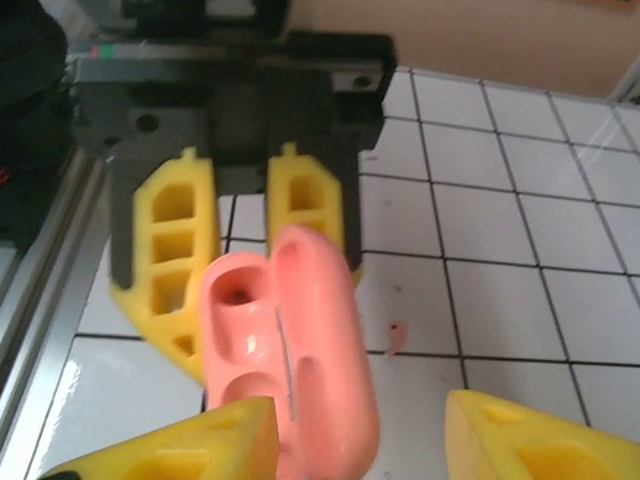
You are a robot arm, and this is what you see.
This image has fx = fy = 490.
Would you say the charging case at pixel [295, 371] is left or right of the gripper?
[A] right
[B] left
B

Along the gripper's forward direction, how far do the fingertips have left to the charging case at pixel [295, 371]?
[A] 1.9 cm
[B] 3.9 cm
A

